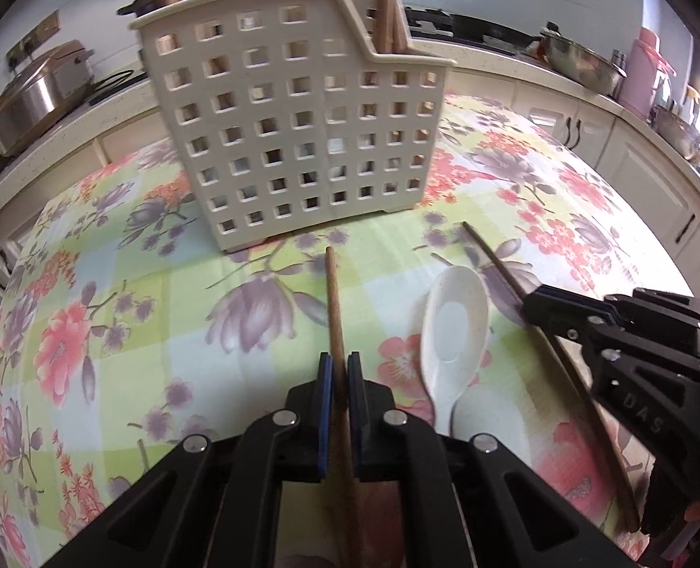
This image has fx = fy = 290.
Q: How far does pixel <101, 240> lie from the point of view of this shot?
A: 190 mm
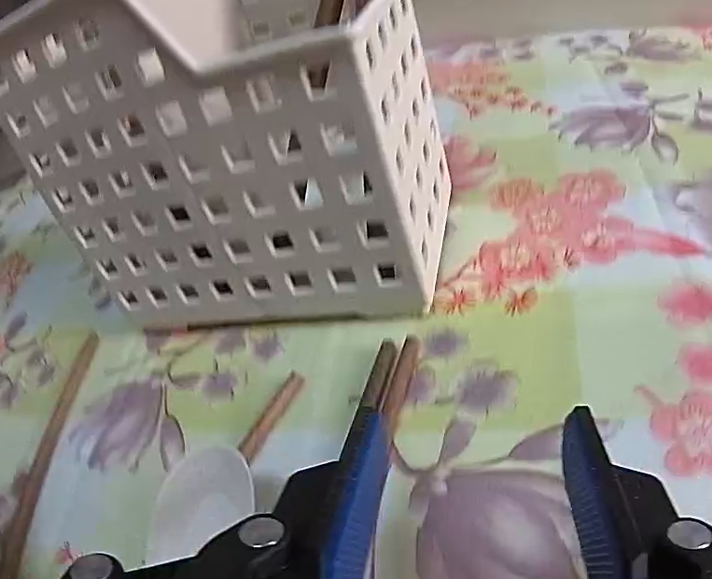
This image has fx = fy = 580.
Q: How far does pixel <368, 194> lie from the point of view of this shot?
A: 174 mm
